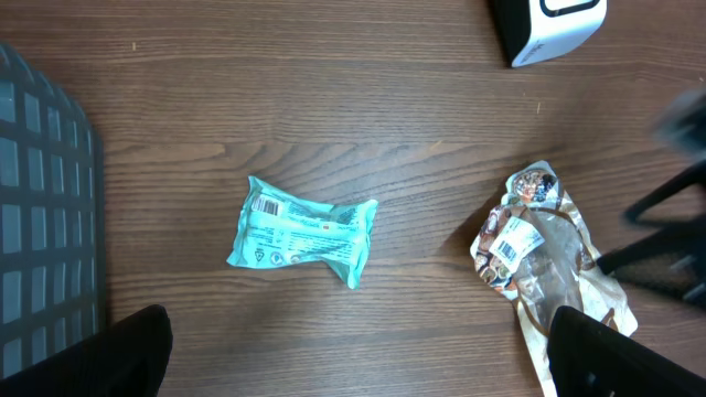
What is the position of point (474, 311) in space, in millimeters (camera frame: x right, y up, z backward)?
(127, -119, -379)

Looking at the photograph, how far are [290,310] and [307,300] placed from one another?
1.8cm

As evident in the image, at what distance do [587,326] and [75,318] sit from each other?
1.080ft

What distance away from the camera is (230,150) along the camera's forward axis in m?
0.35

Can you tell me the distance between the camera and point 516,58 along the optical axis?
0.39 m

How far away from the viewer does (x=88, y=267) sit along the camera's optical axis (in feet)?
0.96

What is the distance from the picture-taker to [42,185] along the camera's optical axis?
23.3cm

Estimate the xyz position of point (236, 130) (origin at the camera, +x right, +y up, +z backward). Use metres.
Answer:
(-0.117, 0.068, -0.354)

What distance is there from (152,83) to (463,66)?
324mm

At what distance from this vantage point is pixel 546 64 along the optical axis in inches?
16.35

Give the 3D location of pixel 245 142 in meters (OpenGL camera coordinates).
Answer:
(-0.109, 0.056, -0.355)

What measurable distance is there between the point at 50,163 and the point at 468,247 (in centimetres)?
36.7

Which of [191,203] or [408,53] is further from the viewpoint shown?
[408,53]

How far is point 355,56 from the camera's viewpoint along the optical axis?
1.244 feet

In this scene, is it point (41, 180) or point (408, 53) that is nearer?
point (41, 180)

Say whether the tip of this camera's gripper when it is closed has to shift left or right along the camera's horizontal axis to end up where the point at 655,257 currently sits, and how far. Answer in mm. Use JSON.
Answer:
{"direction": "right", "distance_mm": 204}

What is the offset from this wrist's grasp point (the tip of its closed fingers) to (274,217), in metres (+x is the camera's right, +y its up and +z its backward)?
(-0.073, 0.017, -0.231)

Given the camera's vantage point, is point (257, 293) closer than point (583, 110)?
Yes

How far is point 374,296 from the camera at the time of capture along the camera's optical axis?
363mm

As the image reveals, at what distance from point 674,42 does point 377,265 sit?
469 mm

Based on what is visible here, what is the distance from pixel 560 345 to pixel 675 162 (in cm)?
49.5

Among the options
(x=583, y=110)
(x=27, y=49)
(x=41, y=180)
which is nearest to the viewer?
(x=41, y=180)

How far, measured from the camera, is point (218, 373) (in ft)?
1.10

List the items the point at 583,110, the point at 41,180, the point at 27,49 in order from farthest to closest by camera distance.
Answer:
the point at 583,110
the point at 27,49
the point at 41,180

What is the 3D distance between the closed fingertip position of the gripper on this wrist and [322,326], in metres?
0.28

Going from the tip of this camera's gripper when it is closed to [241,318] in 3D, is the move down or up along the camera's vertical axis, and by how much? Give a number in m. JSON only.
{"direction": "down", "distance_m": 0.080}

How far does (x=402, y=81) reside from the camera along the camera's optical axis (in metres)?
0.39
